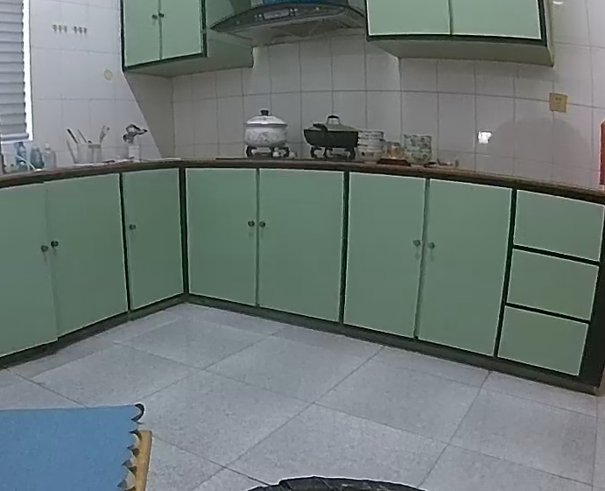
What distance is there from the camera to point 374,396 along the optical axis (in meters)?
1.843

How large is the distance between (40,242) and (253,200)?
102.5 cm

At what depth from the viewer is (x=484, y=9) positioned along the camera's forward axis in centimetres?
202.9

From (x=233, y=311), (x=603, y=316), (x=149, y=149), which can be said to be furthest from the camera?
(x=149, y=149)

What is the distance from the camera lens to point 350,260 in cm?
238.8

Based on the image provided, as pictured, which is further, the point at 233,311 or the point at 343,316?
the point at 233,311

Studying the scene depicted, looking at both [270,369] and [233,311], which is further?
[233,311]

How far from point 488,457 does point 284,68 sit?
2338 millimetres

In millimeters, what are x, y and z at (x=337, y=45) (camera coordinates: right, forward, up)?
(229, 2839, 1105)

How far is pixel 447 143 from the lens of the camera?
8.631ft

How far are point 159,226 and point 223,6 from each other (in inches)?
52.02

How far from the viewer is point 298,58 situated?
9.732 feet

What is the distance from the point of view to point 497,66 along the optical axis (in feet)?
8.063

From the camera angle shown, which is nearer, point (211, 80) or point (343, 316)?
point (343, 316)

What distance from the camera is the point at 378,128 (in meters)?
2.793

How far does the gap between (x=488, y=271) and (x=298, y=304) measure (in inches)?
36.32

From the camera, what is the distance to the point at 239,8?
2.944m

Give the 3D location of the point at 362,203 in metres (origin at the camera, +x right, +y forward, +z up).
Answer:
(0.263, 2.325, 0.185)

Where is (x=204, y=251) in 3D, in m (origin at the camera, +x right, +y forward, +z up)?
(-0.512, 2.800, -0.030)

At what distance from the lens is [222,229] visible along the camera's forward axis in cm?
272.1

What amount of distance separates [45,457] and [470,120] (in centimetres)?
250.2

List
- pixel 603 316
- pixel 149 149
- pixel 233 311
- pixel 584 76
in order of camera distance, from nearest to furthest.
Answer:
pixel 603 316 → pixel 584 76 → pixel 233 311 → pixel 149 149

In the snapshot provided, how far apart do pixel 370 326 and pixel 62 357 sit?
1.352 m
